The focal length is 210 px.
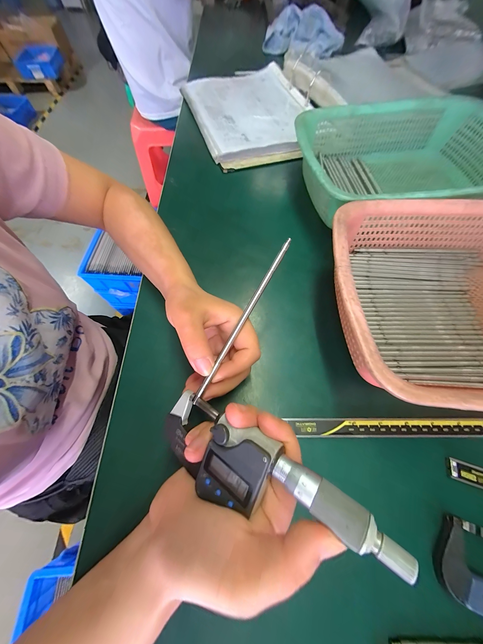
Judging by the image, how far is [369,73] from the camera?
0.521 meters

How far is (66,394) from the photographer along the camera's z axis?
0.256 metres

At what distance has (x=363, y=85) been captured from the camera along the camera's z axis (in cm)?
53.1

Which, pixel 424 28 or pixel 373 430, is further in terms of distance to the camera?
pixel 424 28

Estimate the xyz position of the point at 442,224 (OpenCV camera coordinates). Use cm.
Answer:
(24.2, -11.8, 25.8)

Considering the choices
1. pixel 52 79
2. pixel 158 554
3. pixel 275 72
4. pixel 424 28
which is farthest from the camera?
pixel 52 79

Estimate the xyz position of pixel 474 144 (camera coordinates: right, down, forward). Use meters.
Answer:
(0.363, -0.276, 0.334)

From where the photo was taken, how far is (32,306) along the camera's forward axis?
0.204 meters

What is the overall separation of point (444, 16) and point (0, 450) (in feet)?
4.026

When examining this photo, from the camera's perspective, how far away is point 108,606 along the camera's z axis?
0.115 meters

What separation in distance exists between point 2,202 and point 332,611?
442 mm

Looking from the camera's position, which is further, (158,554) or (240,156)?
(240,156)

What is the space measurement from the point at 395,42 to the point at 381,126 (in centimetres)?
53.9

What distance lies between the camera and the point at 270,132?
407 millimetres

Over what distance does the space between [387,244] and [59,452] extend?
49.0 cm

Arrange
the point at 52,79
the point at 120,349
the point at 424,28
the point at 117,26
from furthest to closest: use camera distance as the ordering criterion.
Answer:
the point at 52,79 > the point at 117,26 > the point at 424,28 > the point at 120,349

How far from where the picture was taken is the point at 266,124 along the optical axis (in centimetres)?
41.9

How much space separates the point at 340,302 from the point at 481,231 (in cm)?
20.1

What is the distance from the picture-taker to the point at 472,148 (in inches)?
13.30

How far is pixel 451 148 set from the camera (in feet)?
1.183

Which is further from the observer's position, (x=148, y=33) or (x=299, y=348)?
(x=148, y=33)

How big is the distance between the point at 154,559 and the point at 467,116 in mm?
634

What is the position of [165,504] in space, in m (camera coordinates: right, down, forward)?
(-0.050, 0.120, 0.141)
